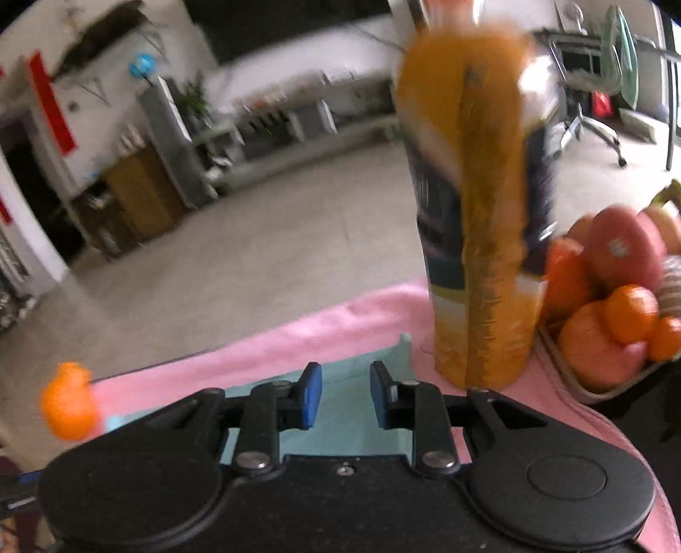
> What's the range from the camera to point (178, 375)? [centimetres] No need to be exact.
It's 34 cm away.
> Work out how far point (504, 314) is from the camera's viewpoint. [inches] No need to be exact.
The camera is 7 in from point (504, 314).
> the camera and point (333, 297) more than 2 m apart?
no
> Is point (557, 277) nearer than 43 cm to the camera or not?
yes
